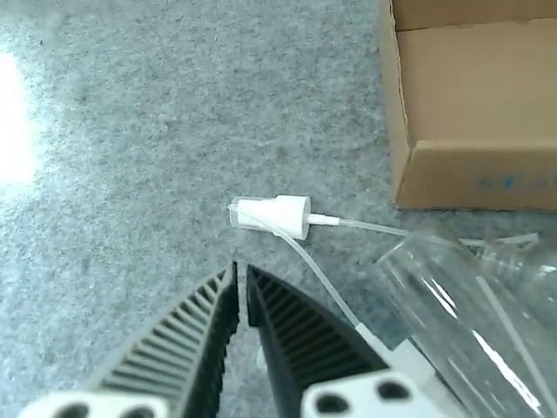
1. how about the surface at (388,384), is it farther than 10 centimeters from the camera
No
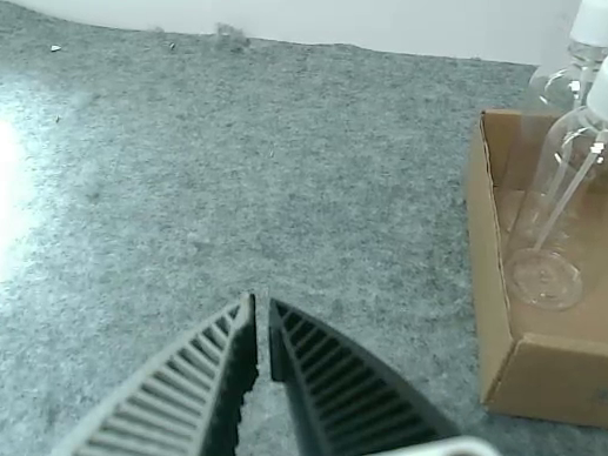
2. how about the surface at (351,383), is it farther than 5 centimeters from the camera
Yes
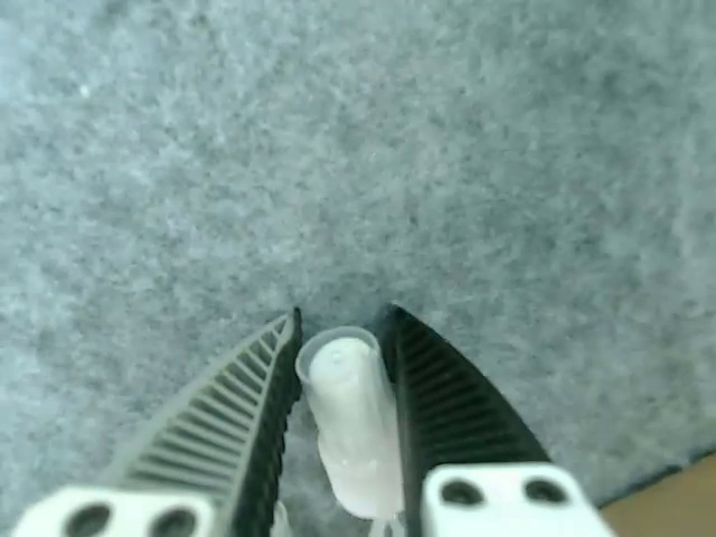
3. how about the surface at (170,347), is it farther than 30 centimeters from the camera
No
